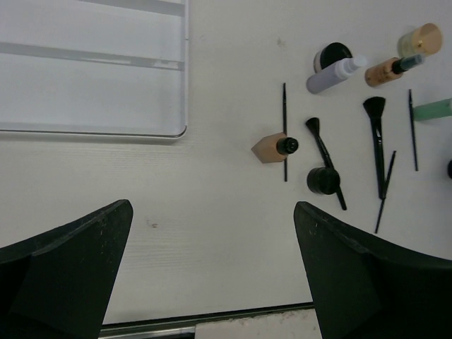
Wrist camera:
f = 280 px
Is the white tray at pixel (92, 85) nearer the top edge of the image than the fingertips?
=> yes
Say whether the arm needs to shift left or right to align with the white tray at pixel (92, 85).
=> left
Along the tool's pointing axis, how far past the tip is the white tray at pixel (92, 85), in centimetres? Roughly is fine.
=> 24cm
